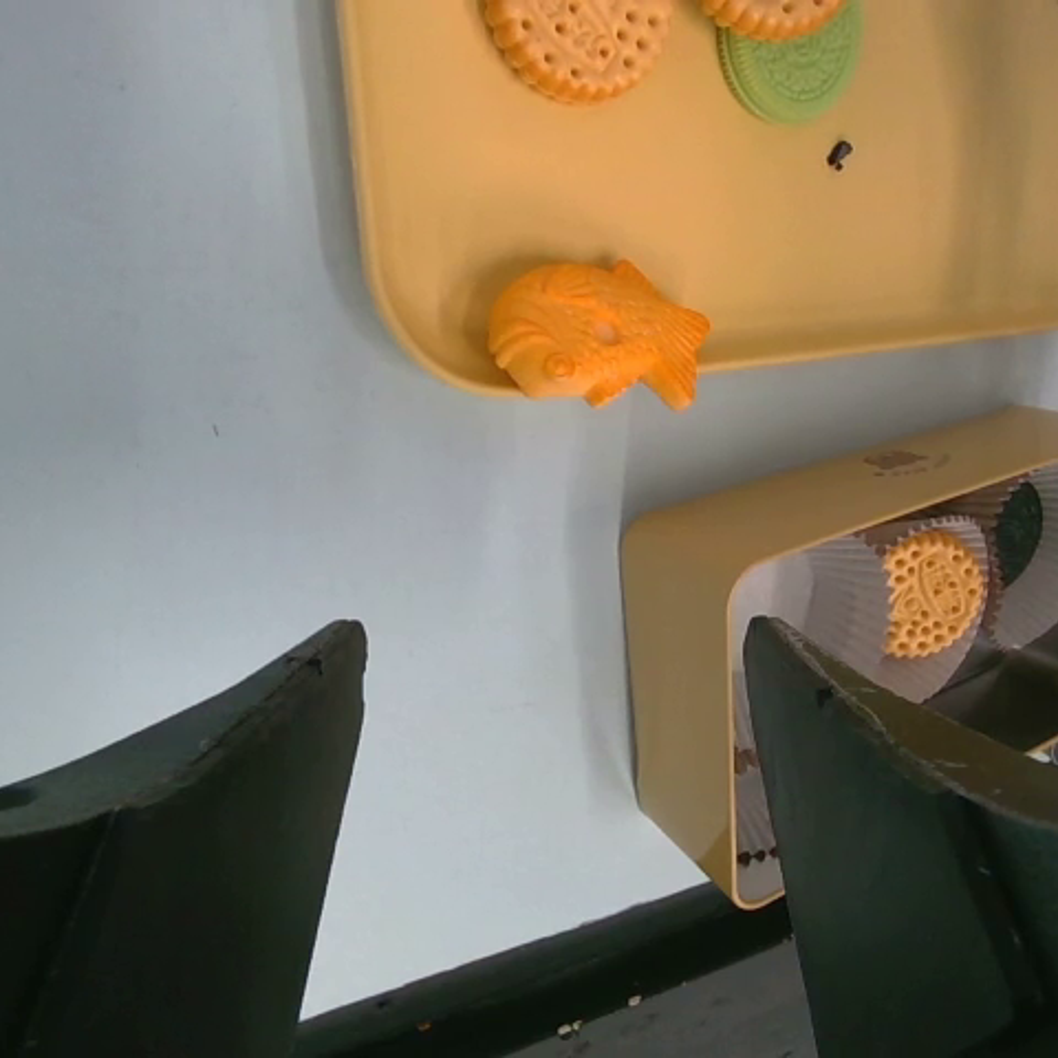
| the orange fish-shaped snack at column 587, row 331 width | 33 mm |
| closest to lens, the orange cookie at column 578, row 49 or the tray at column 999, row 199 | The orange cookie |
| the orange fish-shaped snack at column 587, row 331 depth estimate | 202 mm |
